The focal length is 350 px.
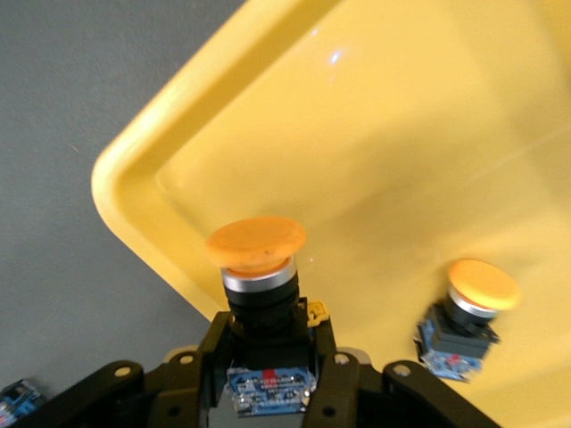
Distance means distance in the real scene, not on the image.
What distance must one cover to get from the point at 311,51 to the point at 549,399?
28.3 centimetres

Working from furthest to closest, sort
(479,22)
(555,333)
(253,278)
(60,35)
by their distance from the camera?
(555,333) > (60,35) > (479,22) > (253,278)

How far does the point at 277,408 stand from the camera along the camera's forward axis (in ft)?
0.47

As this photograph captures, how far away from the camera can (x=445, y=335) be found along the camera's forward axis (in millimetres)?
208

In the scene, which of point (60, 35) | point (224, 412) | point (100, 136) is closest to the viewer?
point (60, 35)

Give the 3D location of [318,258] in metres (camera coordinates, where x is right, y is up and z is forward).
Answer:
(0.020, -0.028, 0.230)

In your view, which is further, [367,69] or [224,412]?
[224,412]

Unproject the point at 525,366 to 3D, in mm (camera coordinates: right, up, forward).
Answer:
(174, -112, 251)

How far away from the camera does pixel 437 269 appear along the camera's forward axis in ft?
0.73

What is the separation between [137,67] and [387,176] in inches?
6.06

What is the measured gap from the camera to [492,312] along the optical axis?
0.628 ft

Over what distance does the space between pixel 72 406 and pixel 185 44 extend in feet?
0.55

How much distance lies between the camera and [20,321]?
30.3 cm

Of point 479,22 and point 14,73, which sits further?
point 14,73

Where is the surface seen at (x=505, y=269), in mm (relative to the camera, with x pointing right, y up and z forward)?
(138, -35, 218)

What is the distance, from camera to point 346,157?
0.647 ft

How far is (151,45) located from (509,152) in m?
0.20

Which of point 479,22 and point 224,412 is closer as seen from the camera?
point 479,22

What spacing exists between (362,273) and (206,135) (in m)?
0.13

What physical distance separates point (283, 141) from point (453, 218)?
11.2cm

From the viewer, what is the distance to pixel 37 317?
29.8 cm

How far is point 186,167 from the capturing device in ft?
0.69

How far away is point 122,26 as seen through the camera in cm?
18.2
